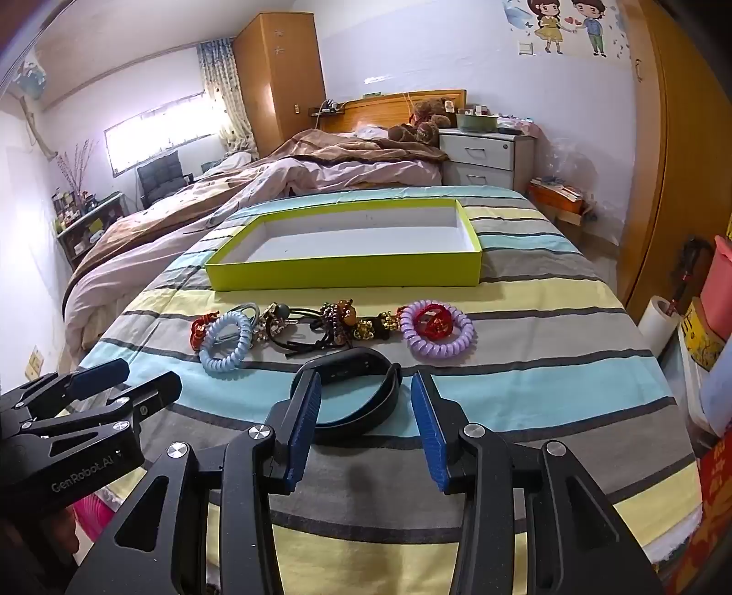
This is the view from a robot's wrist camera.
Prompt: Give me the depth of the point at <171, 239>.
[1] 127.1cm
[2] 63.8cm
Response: 2

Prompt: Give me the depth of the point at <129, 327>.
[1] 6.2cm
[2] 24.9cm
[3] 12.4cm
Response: 2

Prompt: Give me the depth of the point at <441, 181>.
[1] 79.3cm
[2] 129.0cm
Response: 2

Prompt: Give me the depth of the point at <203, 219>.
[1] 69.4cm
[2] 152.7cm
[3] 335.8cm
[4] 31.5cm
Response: 1

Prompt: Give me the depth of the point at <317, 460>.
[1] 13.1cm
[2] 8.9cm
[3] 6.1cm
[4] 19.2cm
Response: 1

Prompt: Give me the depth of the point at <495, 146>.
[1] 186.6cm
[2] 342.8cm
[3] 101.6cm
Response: 3

